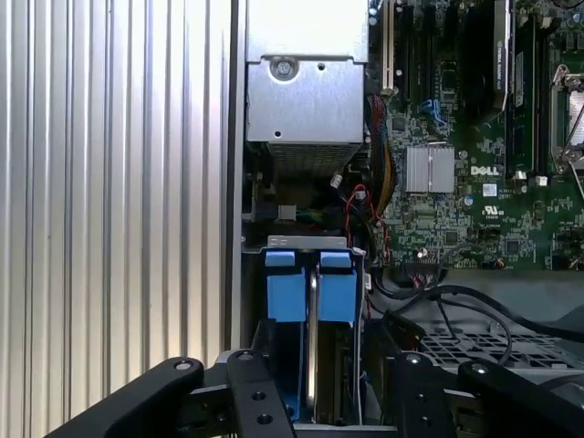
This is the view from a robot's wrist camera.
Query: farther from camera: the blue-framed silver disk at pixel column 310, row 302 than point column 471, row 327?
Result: No
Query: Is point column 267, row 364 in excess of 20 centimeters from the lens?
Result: No
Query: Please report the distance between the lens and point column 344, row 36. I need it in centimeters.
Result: About 19.2 centimeters
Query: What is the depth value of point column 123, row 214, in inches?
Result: About 14.0 inches
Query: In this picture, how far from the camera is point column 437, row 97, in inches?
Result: About 13.3 inches
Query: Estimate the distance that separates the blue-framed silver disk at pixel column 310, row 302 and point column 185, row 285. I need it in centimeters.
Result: About 18.8 centimeters
